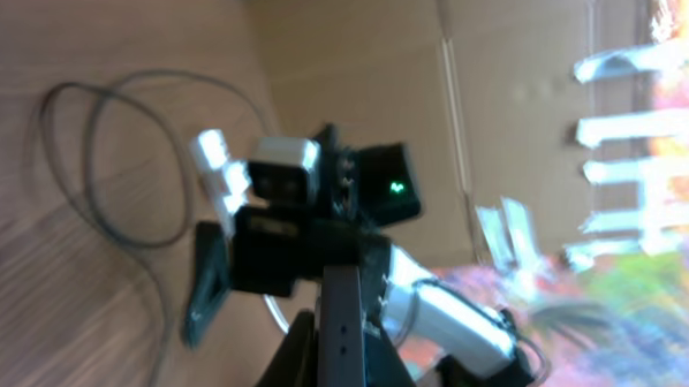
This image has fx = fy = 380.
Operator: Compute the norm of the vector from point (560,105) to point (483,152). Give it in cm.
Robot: roughly 20 centimeters
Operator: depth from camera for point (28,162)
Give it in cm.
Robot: Estimated at 35 centimeters.
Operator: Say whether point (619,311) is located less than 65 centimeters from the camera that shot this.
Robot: no
